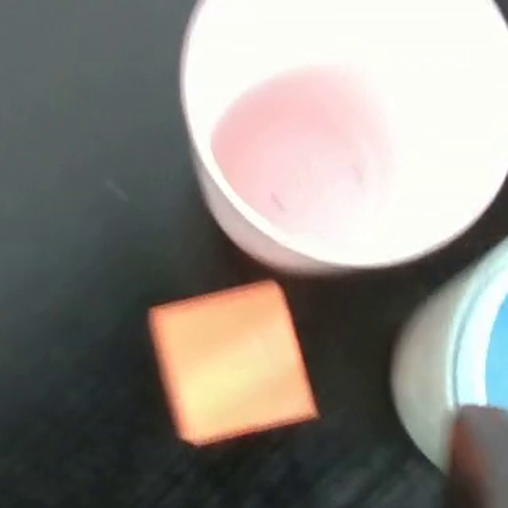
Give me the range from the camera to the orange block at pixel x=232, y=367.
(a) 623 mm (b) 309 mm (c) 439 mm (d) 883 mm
b
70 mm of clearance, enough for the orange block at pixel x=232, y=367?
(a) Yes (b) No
a
